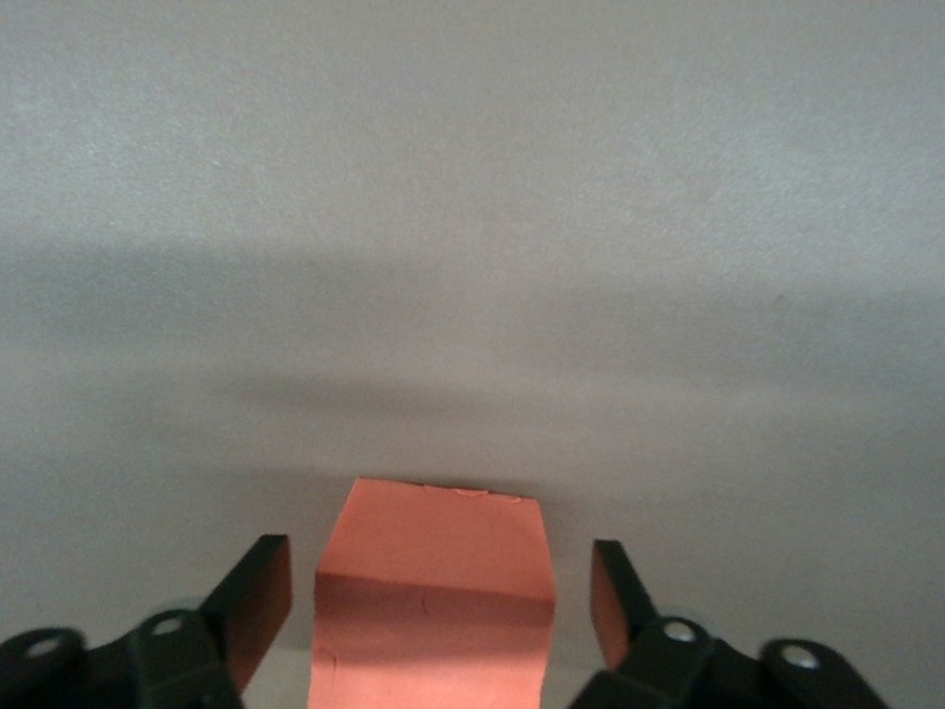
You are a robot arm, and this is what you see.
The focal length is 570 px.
> my fingertips and the orange block at (x=436, y=585), less than 4.4 cm apart? (yes/no)
Yes.
